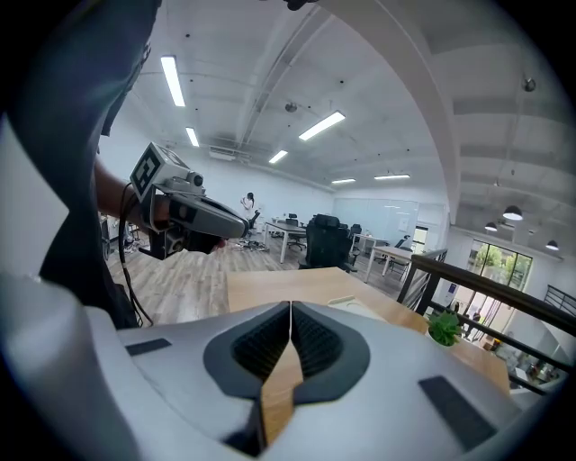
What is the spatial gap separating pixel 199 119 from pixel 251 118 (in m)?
1.547

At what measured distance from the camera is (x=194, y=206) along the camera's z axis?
0.146m

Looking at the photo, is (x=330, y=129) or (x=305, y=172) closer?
(x=330, y=129)

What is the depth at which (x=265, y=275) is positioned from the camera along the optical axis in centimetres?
76.2

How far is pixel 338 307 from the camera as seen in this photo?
439 mm

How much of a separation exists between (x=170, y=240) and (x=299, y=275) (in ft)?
2.478

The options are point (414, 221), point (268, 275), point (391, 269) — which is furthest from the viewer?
point (414, 221)

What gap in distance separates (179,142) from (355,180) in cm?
732.6

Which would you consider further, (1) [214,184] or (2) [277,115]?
(1) [214,184]

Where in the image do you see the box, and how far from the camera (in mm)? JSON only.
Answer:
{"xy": [362, 308], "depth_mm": 439}

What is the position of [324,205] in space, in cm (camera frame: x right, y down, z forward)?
(169.2, -133.8, 657.1)

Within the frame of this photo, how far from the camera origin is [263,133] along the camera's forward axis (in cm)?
379.7

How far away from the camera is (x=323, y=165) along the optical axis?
5562mm

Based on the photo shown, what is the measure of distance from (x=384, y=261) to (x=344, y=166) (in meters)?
4.170

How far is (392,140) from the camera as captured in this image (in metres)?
2.961

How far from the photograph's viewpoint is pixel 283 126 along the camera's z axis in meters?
3.396

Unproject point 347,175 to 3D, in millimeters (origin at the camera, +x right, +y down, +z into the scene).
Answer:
(2662, -2670, 5753)

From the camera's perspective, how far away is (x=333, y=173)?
604.9 cm
